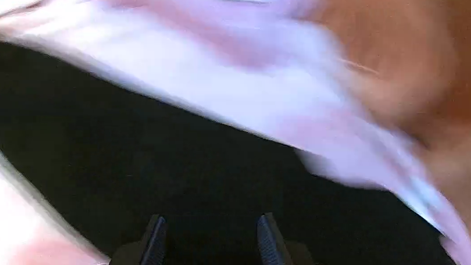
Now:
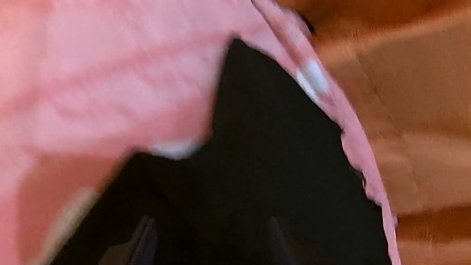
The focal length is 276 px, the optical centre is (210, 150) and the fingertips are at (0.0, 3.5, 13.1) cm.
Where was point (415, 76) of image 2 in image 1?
out of view
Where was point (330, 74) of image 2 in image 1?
[442, 195]
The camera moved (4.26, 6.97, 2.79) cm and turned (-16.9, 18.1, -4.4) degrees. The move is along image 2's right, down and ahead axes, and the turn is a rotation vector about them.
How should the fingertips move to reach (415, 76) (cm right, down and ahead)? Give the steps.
Match in image 1: out of view, so can't triangulate
Estimated depth ≈ 22.3 cm
Right of the camera ≈ 21.5 cm
Down from the camera ≈ -7.7 cm
Offset = (right, down, depth) − fingertips = (21.5, -7.7, 22.3) − (0.0, 3.5, 13.1) = (21.5, -11.2, 9.2) cm
Between the fingers? no
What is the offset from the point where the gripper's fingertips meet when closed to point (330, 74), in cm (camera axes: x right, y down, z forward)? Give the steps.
Match in image 1: (442, 195)
Lens distortion: too large to triangulate
Estimated depth ≈ 29.8 cm
Right of the camera ≈ 14.2 cm
Down from the camera ≈ -9.0 cm
Offset = (right, down, depth) − fingertips = (14.2, -9.0, 29.8) − (0.0, 3.5, 13.1) = (14.2, -12.5, 16.7) cm
Between the fingers? no
